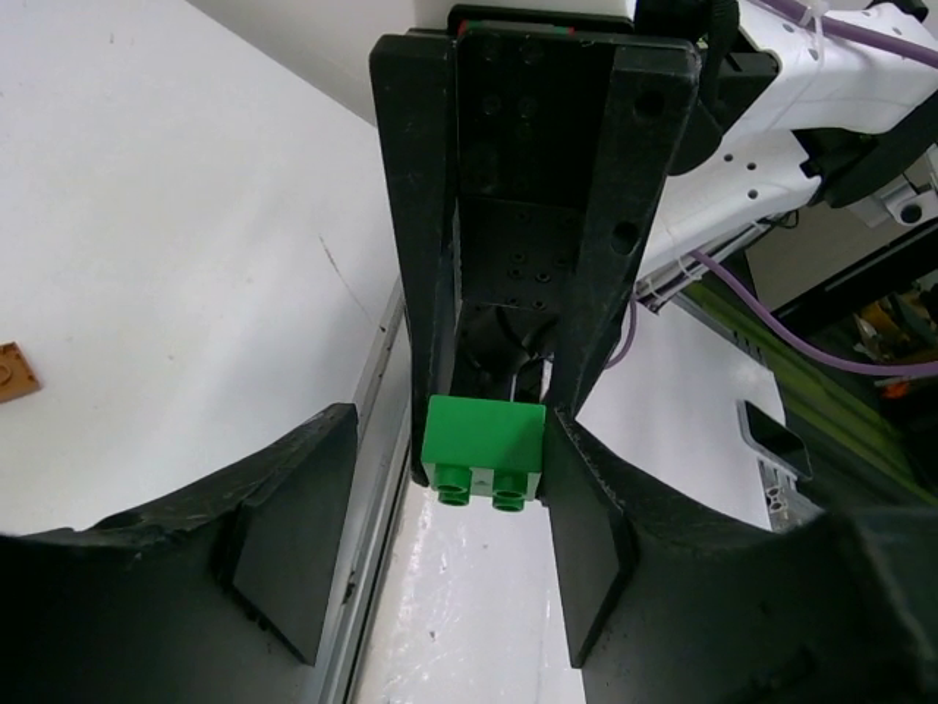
(1) If the frame were rotated by one half-turn, where would the green lego near (484,443) sit relative to the small block near (18,380), right or left?
Solution: left
(2) If the green lego near (484,443) were exchanged with the small block near (18,380), would the green lego near (484,443) have to travel leftward in the camera's view?
Solution: yes
